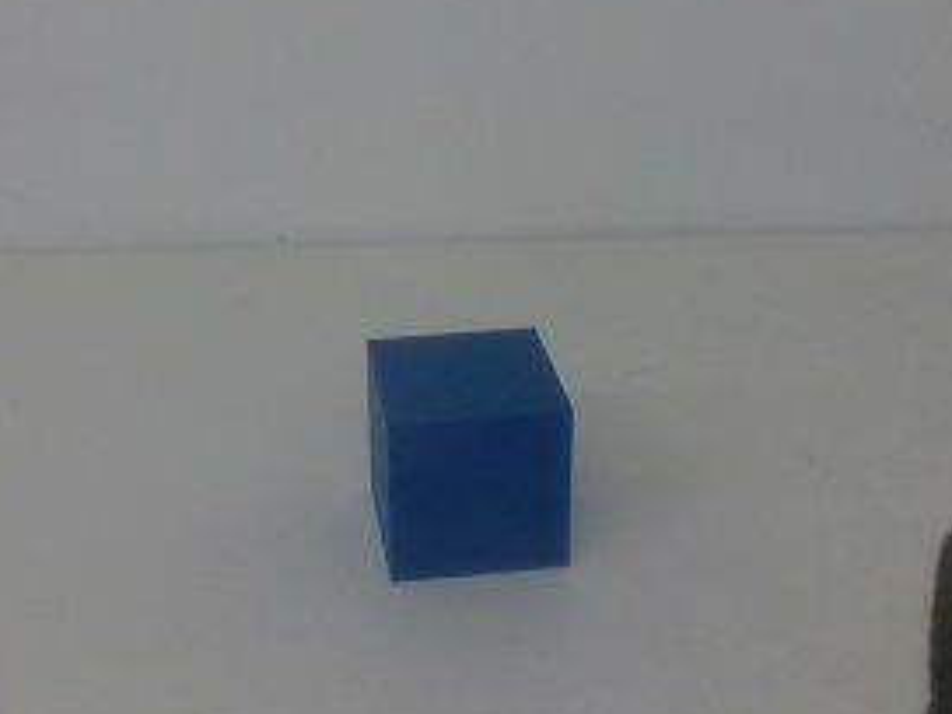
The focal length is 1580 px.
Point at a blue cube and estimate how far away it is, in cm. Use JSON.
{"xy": [467, 390], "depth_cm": 45.1}
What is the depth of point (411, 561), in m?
0.454
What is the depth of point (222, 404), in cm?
55.3
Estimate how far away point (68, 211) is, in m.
0.659
